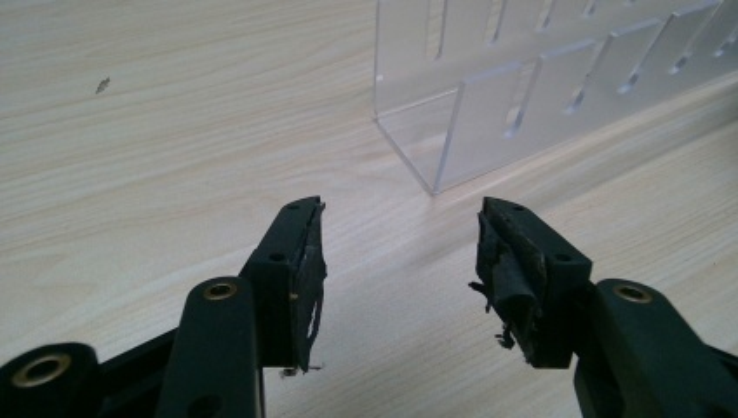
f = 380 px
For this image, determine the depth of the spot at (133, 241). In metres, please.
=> approx. 0.177 m
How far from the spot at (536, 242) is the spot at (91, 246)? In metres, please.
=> approx. 0.191 m
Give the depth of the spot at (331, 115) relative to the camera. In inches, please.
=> approx. 9.1 in
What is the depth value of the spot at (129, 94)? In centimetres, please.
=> approx. 23.8 cm
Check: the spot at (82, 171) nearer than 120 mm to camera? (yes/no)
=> no
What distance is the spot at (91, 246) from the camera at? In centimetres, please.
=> approx. 17.5 cm
